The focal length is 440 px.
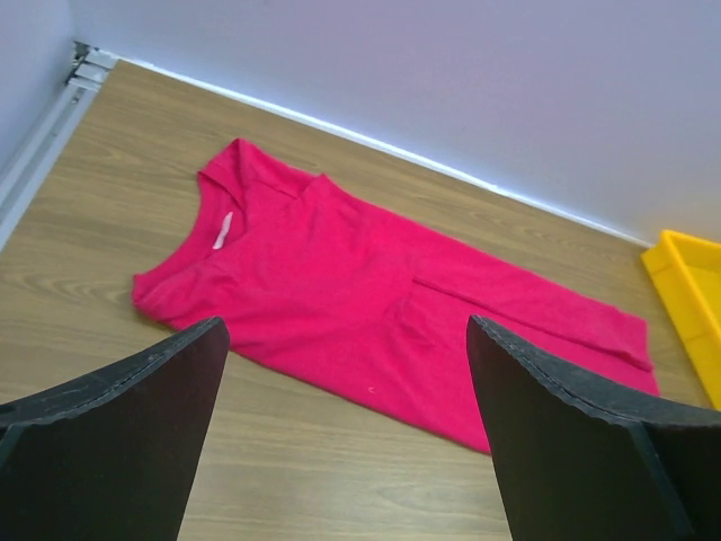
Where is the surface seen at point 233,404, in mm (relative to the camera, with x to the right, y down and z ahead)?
(-113, 110, 382)

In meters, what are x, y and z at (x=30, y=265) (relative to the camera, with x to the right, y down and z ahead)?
(-0.285, -0.010, 0.374)

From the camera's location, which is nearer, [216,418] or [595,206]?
[216,418]

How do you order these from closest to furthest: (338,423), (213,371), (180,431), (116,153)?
(180,431), (213,371), (338,423), (116,153)

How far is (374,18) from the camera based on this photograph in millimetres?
506

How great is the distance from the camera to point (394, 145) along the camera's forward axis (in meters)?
0.658

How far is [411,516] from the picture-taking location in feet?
1.287

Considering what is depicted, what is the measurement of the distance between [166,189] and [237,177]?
79mm

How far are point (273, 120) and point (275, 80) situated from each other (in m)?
0.050

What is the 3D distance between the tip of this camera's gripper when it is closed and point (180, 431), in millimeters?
60

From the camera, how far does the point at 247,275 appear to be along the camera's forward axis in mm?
436

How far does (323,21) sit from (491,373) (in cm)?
51.1

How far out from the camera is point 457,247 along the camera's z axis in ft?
1.949

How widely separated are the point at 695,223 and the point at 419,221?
1.848ft

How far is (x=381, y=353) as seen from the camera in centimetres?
45.8

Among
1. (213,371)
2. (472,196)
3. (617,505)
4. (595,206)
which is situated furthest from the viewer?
(595,206)

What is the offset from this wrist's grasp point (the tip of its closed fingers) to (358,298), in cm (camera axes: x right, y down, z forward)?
(0.1, 0.7, 33.2)

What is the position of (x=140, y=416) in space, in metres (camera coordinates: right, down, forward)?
(-0.048, 0.030, 0.094)

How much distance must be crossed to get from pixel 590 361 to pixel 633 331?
0.402 feet

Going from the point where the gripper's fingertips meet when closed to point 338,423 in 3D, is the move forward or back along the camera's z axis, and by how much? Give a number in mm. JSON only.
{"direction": "forward", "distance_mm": 261}

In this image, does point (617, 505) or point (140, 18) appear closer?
point (617, 505)

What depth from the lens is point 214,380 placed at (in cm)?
13.9

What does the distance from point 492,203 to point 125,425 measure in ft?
2.184

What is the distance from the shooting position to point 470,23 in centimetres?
50.7

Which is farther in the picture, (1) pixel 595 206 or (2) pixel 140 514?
(1) pixel 595 206

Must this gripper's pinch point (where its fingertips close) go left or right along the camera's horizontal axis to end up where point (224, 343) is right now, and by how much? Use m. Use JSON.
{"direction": "left", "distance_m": 0.042}

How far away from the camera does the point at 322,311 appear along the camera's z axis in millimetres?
453
